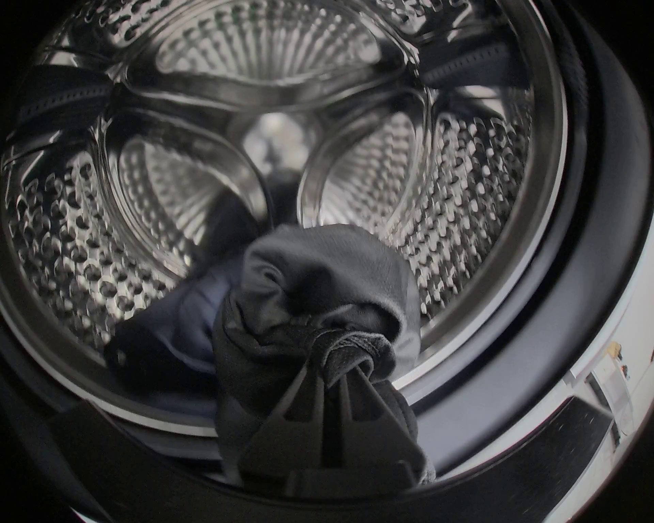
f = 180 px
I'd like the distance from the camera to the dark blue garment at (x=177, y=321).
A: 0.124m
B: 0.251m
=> A
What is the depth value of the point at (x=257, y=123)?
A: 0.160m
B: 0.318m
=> A
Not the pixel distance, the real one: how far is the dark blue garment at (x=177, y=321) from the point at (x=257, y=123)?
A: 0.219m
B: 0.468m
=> A
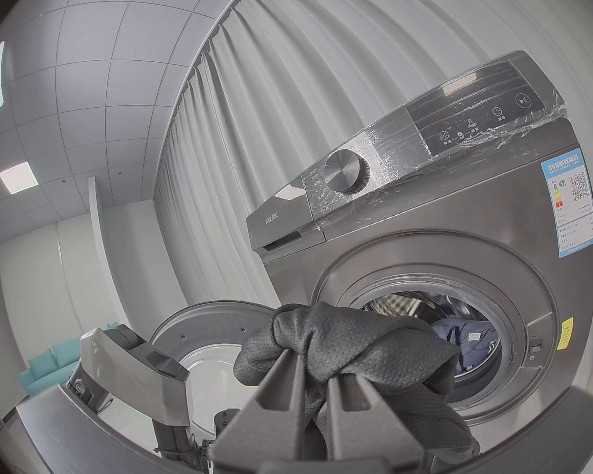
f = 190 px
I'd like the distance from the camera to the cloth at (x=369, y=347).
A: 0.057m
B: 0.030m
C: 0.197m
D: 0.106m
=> A
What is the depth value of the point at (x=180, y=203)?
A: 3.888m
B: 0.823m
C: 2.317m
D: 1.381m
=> C
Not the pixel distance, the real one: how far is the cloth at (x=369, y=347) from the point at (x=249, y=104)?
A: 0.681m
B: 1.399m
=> B
